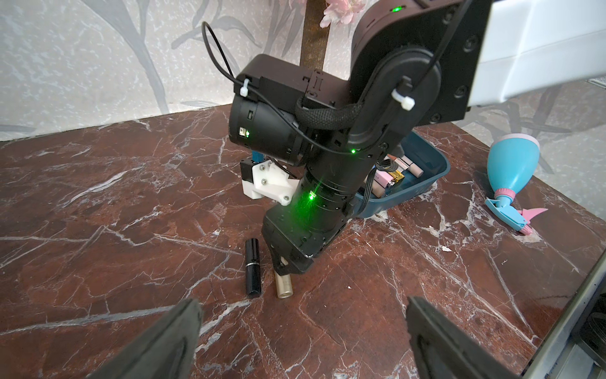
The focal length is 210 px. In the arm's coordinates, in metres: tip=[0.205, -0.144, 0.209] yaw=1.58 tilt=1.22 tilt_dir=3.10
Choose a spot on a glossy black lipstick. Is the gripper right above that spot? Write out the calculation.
Glossy black lipstick: at (253, 267)
Spot straight below the gripper: (281, 364)
Offset right in the picture ~ -0.045 m
Offset up in the picture ~ 0.097 m
Picture right, in the arm's axes = (cos(yaw), sin(yaw)) = (cos(1.58), sin(1.58)) = (-0.009, 1.000)
Picture up, in the arm's axes = (-sin(yaw), cos(yaw)) = (-1.000, -0.009)
Move = offset right * picture right + offset up * picture up = -0.045 * (-0.009, 1.000) + 0.097 * (-1.000, -0.009) = (-0.097, -0.046) m
Goal = tip + move = (0.205, -0.144) + (-0.097, -0.046) = (0.108, -0.190) m
Distance to move = sqrt((-0.097)**2 + (-0.046)**2) = 0.107 m
Lined up (within 0.02 m)? 0.107 >= 0.02, so no
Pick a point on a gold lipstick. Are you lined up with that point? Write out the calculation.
Gold lipstick: at (283, 286)
Spot straight below the gripper: (281, 364)
Offset right in the picture ~ -0.002 m
Offset up in the picture ~ 0.076 m
Picture right, in the arm's axes = (cos(yaw), sin(yaw)) = (cos(1.58), sin(1.58)) = (-0.009, 1.000)
Picture up, in the arm's axes = (-sin(yaw), cos(yaw)) = (-1.000, -0.009)
Move = offset right * picture right + offset up * picture up = -0.002 * (-0.009, 1.000) + 0.076 * (-1.000, -0.009) = (-0.076, -0.003) m
Goal = tip + move = (0.205, -0.144) + (-0.076, -0.003) = (0.129, -0.147) m
Distance to move = sqrt((-0.076)**2 + (-0.003)**2) = 0.076 m
Lined up (within 0.02 m)? 0.076 >= 0.02, so no
